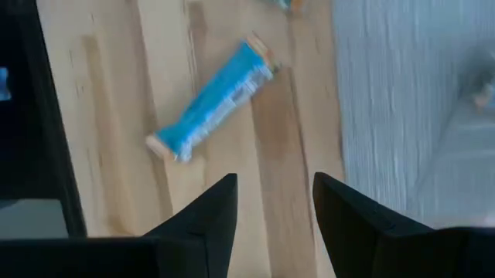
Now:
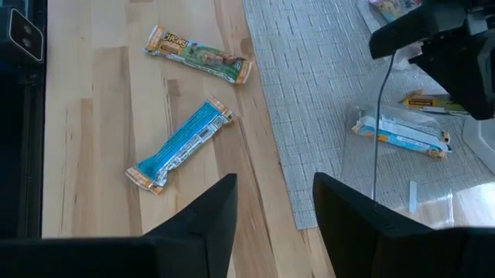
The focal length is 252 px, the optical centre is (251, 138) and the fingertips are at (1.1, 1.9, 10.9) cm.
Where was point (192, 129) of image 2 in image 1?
[223, 88]
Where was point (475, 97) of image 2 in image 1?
out of view
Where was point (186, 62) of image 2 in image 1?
out of view
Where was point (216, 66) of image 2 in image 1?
out of view
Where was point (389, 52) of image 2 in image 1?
out of view
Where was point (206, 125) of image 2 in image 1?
[242, 84]
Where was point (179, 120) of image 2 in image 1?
[206, 69]
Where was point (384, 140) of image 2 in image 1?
out of view
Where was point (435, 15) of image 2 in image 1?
out of view
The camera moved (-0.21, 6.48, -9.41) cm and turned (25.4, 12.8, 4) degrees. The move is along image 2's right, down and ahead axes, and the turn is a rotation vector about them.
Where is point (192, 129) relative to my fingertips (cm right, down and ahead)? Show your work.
Same point in image 1: (223, 88)
Lens distortion: small
Corrected for the turn = (223, 88) rotated by (-25.4, -12.8, -4) degrees = (162, 207)
Shift in y = 207 − 129 = 78 px
Pixels from centre = 207 − 138 = 69 px
Depth = (focal length × move down − pixels from centre × move ahead) / shift = (252 × 6.48 − 69 × (-9.41)) / 78 = (1632.96 − (-649.29)) / 78 = 2282.25 / 78 = 29.3 cm
Right of the camera = (x − centre x) × depth / focal length = (192 − 251) × 29.3 / 252 = -6.9 cm
Down from the camera = (y − centre y) × depth / focal length = (129 − 138) × 29.3 / 252 = -1.0 cm
From the fingertips = (right, down, depth) − fingertips = (-6.9, -1.0, 29.3) − (1.1, 1.9, 10.9) = (-8.0, -2.9, 18.4) cm
Between the fingers? no
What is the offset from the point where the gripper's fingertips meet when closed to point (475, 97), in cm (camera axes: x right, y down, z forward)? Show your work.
Same point in image 1: out of view, so can't triangulate
Estimated depth ≈ 20.8 cm
Right of the camera ≈ 18.7 cm
Down from the camera ≈ -3.5 cm
From the fingertips = (right, down, depth) − fingertips = (18.7, -3.5, 20.8) − (1.1, 1.9, 10.9) = (17.6, -5.4, 9.9) cm
Between the fingers? no
